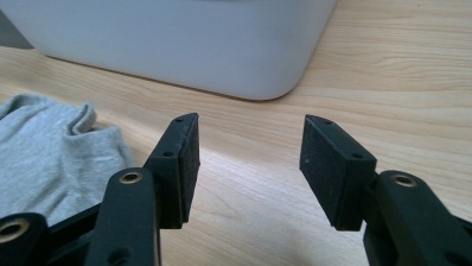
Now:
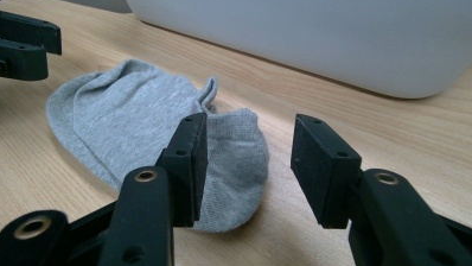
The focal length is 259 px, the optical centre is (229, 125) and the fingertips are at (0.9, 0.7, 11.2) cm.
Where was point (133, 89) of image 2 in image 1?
[20, 122]
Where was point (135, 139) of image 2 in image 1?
[12, 170]
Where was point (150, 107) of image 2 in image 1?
[34, 137]
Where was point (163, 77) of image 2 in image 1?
[53, 107]
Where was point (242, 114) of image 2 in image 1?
[99, 132]
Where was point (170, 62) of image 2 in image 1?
[68, 92]
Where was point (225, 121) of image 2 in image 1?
[85, 141]
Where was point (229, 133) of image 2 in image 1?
[90, 151]
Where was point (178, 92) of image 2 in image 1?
[63, 119]
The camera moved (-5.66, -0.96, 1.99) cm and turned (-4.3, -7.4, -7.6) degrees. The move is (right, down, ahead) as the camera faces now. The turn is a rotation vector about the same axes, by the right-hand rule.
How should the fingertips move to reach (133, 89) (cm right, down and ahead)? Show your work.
In image 1: (20, 122)
Lens distortion: small
Corrected for the turn = (20, 122) rotated by (4.3, 7.4, 7.6) degrees = (72, 80)
Shift in x = 72 - 133 = -61 px
Pixels from centre = 72 - 229 = -157 px
Depth = (focal length * move right - pixels from centre * move ahead) / shift = (259 * (-5.66) - (-157) * 1.99) / (-61) = (-1465.94 - (-312.43)) / (-61) = -1153.51 / (-61) = 18.9 cm
Right of the camera = (x - centre x) * depth / focal length = (133 - 229) * 18.9 / 259 = -7.0 cm
Down from the camera = (y - centre y) * depth / focal length = (89 - 125) * 18.9 / 259 = -2.6 cm
Offset = (right, down, depth) - fingertips = (-7.0, -2.6, 18.9) - (0.9, 0.7, 11.2) = (-7.9, -3.3, 7.7) cm
Between the fingers? no
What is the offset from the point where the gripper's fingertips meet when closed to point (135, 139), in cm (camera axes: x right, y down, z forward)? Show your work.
In image 1: (12, 170)
Lens distortion: small
Corrected for the turn = (12, 170) rotated by (4.3, 7.4, 7.6) degrees = (62, 123)
Shift in x = 62 - 135 = -73 px
Pixels from centre = 62 - 229 = -167 px
Depth = (focal length * move right - pixels from centre * move ahead) / shift = (259 * (-5.66) - (-167) * 1.99) / (-73) = (-1465.94 - (-332.33)) / (-73) = -1133.61 / (-73) = 15.5 cm
Right of the camera = (x - centre x) * depth / focal length = (135 - 229) * 15.5 / 259 = -5.6 cm
Down from the camera = (y - centre y) * depth / focal length = (139 - 125) * 15.5 / 259 = 0.8 cm
Offset = (right, down, depth) - fingertips = (-5.6, 0.8, 15.5) - (0.9, 0.7, 11.2) = (-6.5, 0.1, 4.3) cm
Between the fingers? no
